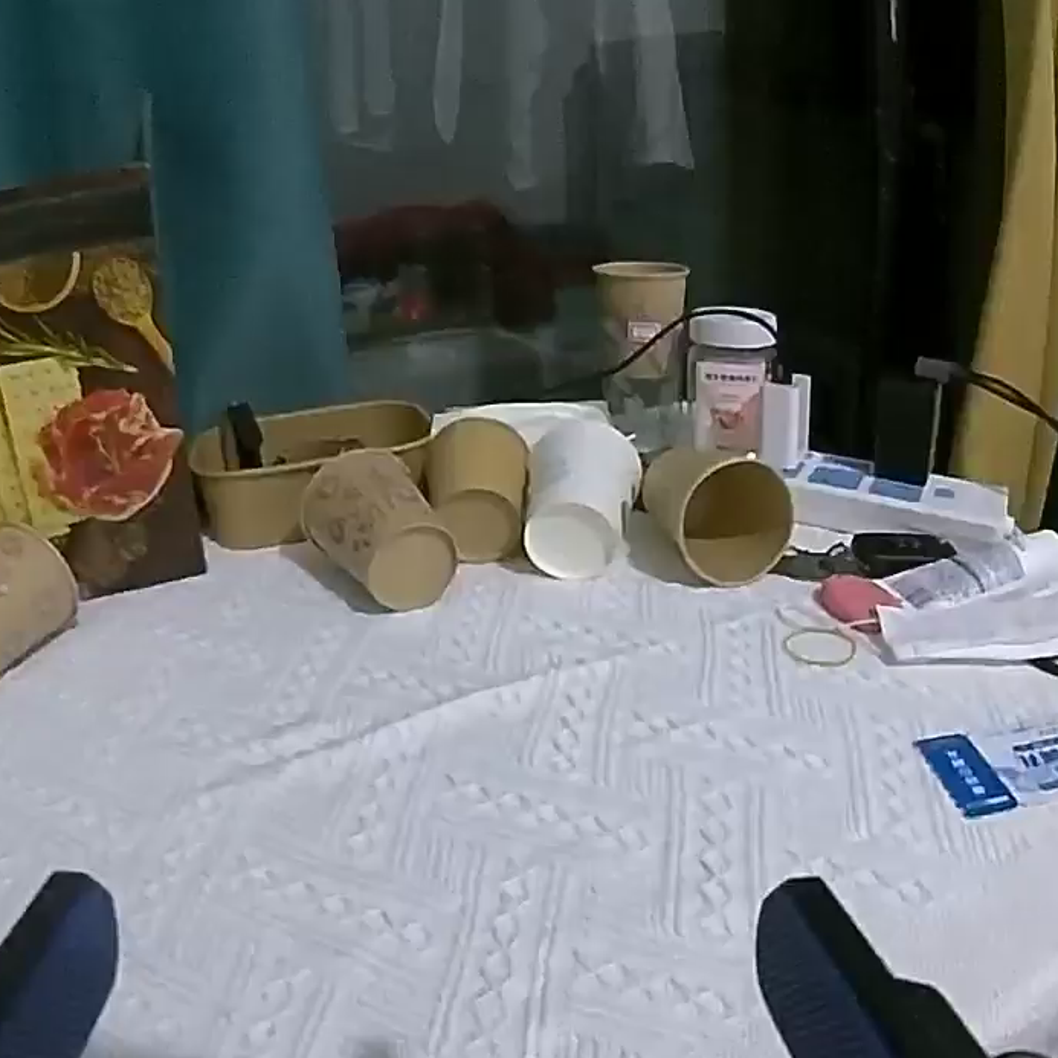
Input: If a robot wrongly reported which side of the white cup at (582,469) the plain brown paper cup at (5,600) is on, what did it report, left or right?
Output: right
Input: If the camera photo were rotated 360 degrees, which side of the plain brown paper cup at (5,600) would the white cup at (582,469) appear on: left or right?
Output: right
